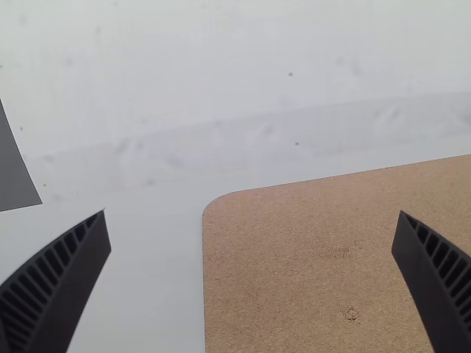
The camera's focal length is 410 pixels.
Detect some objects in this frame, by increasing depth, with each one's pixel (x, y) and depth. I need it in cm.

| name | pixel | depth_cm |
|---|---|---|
| brown cardboard sheet | [308, 266] | 35.4 |
| dark gray flat panel | [17, 189] | 79.5 |

